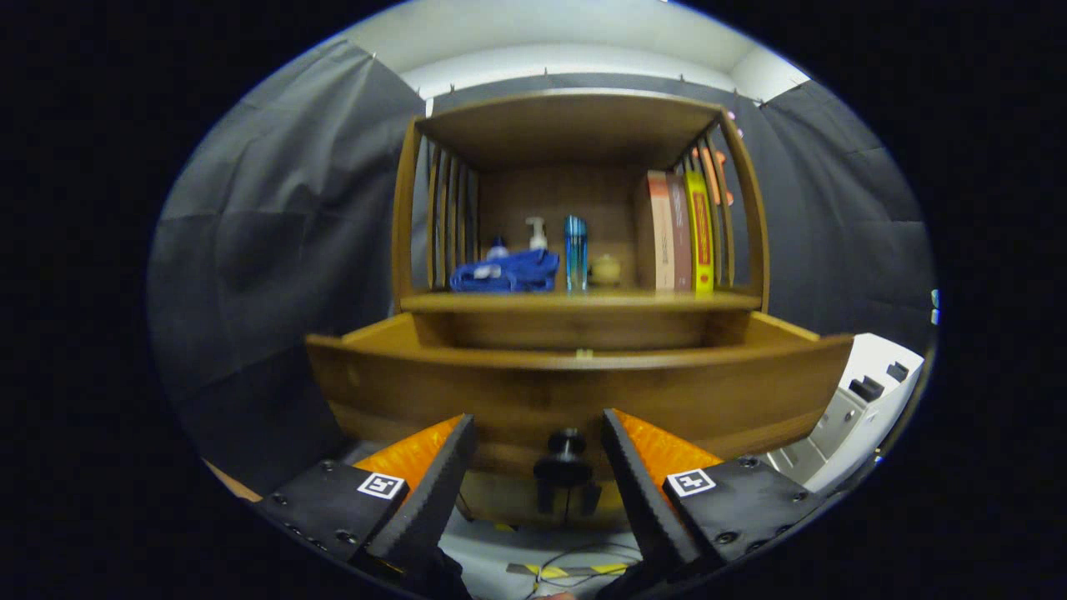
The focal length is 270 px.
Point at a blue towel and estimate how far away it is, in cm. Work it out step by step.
Pixel: (528, 267)
Edge pixels: (453, 273), (557, 269)
Apparent span = sqrt((557 - 453)^2 + (273 - 269)^2) = 104 px
True span: about 19.3 cm
Distance = focal length * true span / apparent span = 270 * 19.3 / 104 = 50.1 cm
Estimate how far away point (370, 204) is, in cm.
79.3
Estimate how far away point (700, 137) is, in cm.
38.4
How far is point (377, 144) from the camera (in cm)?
73.2
